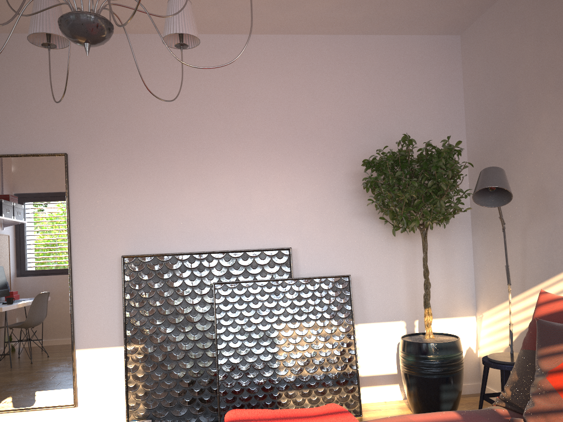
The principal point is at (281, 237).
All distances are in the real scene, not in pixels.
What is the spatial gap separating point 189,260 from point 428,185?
1.78 m

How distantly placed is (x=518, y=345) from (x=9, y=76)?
413 cm

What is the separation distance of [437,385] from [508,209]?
1.32 metres

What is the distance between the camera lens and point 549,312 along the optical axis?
7.07 ft

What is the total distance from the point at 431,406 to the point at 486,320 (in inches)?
35.1

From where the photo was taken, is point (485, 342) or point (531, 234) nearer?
point (531, 234)

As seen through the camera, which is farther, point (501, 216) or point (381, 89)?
point (381, 89)

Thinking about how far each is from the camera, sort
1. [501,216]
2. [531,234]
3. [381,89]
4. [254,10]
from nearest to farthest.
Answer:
[501,216]
[531,234]
[254,10]
[381,89]

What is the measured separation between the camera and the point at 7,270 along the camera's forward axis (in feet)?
11.5

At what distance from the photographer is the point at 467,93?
391cm

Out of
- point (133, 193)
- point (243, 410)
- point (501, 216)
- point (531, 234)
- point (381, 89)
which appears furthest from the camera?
point (381, 89)

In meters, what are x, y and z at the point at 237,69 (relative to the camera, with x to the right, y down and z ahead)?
(-0.34, -1.30, 3.76)

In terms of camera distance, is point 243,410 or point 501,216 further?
point 501,216

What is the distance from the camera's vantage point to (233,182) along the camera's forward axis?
3.74m

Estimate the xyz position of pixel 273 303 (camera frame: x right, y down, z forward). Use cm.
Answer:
(-6, 48, 356)

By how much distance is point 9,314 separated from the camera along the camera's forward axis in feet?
11.5

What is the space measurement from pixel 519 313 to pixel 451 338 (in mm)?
491

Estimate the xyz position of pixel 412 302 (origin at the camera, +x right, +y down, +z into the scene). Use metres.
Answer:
(1.04, 0.52, 3.87)

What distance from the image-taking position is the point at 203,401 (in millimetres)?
3519

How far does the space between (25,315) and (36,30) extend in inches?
89.4

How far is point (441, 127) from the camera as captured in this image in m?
3.95

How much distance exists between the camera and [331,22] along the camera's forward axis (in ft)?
12.0

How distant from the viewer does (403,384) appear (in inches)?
139
